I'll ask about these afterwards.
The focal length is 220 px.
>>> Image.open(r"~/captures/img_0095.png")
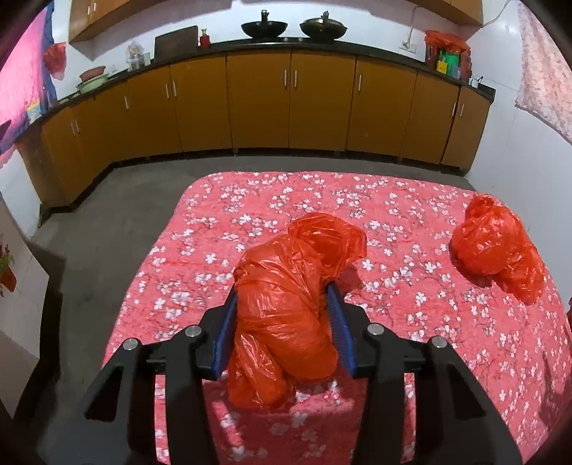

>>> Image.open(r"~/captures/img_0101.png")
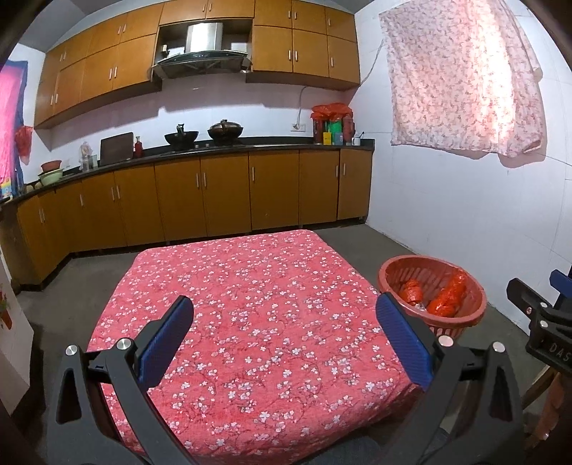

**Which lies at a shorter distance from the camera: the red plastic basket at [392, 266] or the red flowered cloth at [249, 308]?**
red flowered cloth

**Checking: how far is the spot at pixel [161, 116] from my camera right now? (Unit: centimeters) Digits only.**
170.5

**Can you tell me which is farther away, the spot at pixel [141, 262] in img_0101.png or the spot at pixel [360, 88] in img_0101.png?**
spot at pixel [360, 88] in img_0101.png

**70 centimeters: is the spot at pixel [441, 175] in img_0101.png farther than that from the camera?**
yes

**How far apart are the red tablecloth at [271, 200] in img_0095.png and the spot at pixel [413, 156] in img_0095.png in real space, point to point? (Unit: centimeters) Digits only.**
155.0

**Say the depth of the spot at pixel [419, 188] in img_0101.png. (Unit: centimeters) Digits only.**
143.3

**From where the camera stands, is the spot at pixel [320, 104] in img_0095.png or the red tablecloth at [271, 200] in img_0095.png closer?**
red tablecloth at [271, 200] in img_0095.png

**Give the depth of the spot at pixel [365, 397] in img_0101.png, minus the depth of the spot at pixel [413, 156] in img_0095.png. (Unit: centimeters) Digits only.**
-115.6

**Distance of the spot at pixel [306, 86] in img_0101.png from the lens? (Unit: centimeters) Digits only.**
201.7

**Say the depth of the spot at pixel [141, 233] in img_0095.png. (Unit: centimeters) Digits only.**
94.6

